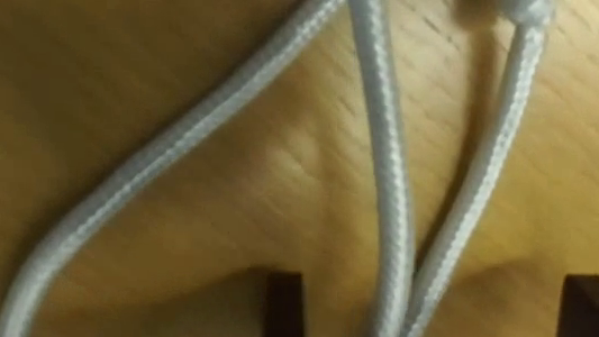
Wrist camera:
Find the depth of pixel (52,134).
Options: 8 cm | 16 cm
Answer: 16 cm
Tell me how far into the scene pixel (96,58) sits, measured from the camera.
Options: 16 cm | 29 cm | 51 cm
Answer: 16 cm
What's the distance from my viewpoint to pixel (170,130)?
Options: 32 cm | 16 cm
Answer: 16 cm
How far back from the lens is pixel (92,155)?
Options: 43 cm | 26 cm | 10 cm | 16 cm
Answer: 16 cm
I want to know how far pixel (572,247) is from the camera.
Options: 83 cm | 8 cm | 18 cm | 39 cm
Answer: 18 cm
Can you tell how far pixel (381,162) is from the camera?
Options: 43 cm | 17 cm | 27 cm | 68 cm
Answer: 17 cm
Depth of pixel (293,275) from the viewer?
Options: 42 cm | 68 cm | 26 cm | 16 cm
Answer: 16 cm
